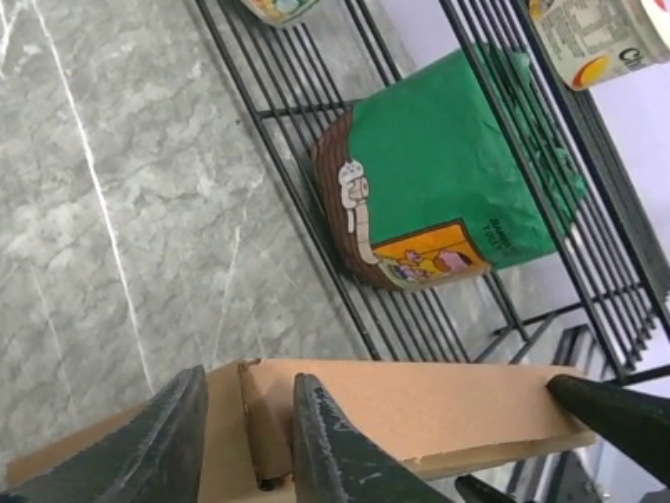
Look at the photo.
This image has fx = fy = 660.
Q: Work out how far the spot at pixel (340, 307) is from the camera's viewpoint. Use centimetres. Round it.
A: 41cm
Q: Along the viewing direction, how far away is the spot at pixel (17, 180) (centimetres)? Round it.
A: 27cm
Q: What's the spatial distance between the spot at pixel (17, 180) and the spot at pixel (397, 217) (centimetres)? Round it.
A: 20cm
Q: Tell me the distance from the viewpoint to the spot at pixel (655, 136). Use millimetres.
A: 616mm
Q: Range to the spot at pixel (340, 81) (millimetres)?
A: 504mm
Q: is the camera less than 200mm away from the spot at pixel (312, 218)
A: nope
